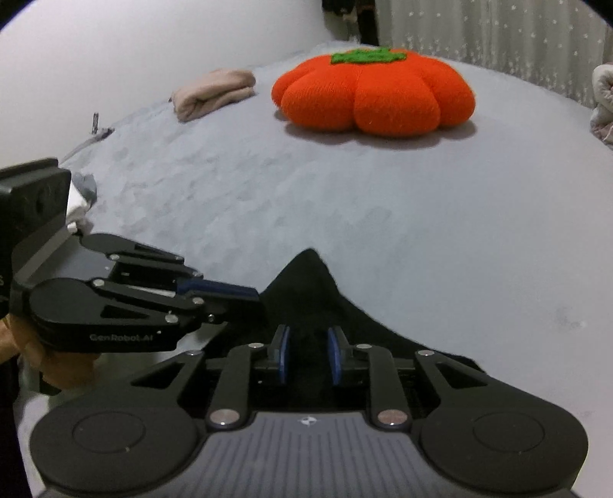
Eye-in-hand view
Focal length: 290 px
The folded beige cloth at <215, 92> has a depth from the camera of 61 cm.
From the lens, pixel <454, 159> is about 33 cm away.
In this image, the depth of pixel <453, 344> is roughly 18 cm.
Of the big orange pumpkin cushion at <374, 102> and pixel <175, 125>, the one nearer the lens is the big orange pumpkin cushion at <374, 102>.
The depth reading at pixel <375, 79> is 35 cm.
